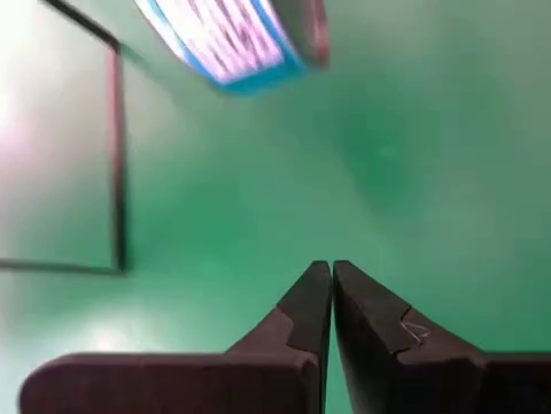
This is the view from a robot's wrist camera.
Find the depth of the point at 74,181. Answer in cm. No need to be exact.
30 centimeters

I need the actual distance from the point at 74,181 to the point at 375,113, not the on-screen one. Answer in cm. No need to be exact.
24 centimeters

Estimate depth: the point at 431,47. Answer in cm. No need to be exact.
18 centimeters

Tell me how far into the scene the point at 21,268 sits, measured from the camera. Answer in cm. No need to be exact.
30 centimeters

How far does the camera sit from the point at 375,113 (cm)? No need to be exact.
18 centimeters

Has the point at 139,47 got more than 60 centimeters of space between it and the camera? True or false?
false

